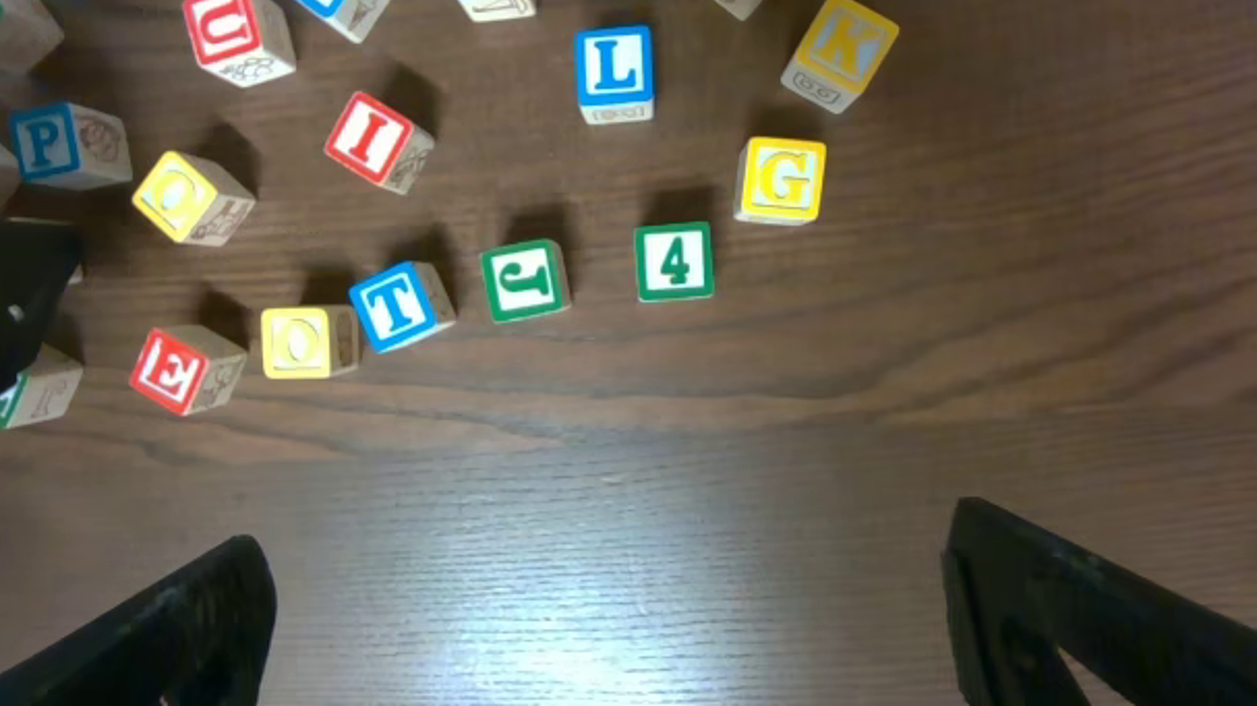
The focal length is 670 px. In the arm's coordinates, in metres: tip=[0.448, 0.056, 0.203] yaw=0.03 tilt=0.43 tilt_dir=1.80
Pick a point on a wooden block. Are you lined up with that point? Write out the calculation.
Wooden block: pixel (379, 145)
Where the gripper would land: (632, 402)
Offset right in the image ≈ -0.104 m
Offset up in the image ≈ 0.109 m
Image right, in the arm's axes = (cos(yaw), sin(yaw)) = (cos(0.03), sin(0.03)) = (1.000, 0.030)
Image up, in the arm's axes = (-sin(yaw), cos(yaw)) = (-0.030, 1.000)
Move = offset right × image right + offset up × image up = -0.104 × (1.000, 0.030) + 0.109 × (-0.030, 1.000) = (-0.107, 0.106) m
Goal = tip + move = (0.448, 0.056) + (-0.107, 0.106) = (0.341, 0.162) m
Distance to move = √((-0.107)² + 0.106²) = 0.151 m
Lined up (within 0.02 m)? 0.151 ≥ 0.02, so no
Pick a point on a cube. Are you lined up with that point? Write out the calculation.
Cube: pixel (402, 305)
Where the gripper would land: (632, 402)
Offset right in the image ≈ -0.095 m
Offset up in the image ≈ 0.043 m
Image right, in the arm's axes = (cos(yaw), sin(yaw)) = (cos(0.03), sin(0.03)) = (1.000, 0.030)
Image up, in the arm's axes = (-sin(yaw), cos(yaw)) = (-0.030, 1.000)
Move = offset right × image right + offset up × image up = -0.095 × (1.000, 0.030) + 0.043 × (-0.030, 1.000) = (-0.096, 0.040) m
Goal = tip + move = (0.448, 0.056) + (-0.096, 0.040) = (0.352, 0.096) m
Distance to move = √((-0.096)² + 0.040²) = 0.104 m
Lined up (within 0.02 m)? 0.104 ≥ 0.02, so no
